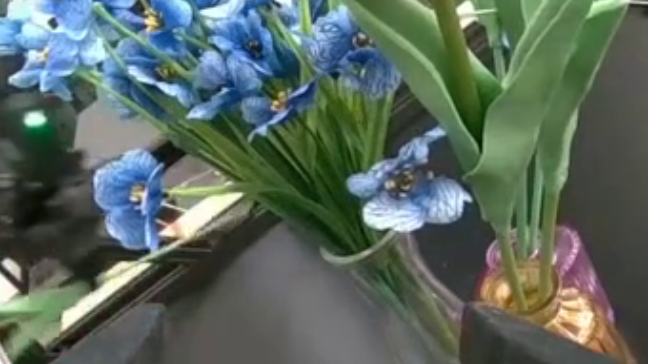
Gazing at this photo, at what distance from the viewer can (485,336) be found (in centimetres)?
9.7

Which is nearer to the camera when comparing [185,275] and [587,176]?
[587,176]

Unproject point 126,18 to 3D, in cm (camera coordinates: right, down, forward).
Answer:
(-7.3, -6.0, 22.5)

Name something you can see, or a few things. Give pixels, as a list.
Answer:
- purple vase [561,269]

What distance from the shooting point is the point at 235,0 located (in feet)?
0.699

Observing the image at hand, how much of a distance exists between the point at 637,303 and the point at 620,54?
0.974ft

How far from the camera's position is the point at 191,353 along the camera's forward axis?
0.569 m

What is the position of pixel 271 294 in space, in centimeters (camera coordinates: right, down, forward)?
(-5.0, 10.6, 57.7)

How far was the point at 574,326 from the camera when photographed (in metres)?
0.270

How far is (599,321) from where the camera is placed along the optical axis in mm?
277

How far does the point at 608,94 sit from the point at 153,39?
443 millimetres

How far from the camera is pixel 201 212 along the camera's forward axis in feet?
2.648

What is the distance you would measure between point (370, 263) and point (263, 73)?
0.112m

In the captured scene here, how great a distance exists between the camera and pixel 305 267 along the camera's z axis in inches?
23.00

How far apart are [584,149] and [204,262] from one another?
15.54 inches

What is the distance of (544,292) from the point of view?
27.3 centimetres

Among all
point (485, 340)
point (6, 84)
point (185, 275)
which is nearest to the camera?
point (485, 340)

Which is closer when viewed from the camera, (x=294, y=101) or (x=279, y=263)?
(x=294, y=101)
